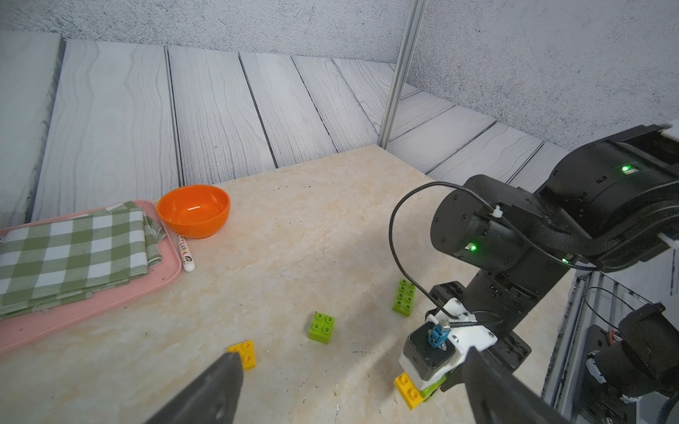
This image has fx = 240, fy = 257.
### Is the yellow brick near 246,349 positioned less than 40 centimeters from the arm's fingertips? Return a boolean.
true

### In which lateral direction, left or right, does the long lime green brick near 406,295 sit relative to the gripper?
right

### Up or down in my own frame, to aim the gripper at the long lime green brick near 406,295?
down

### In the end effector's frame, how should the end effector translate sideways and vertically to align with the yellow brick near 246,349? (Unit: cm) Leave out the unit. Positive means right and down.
-13.1, 18.5

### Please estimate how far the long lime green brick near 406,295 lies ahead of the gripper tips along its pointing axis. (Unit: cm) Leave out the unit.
25.8

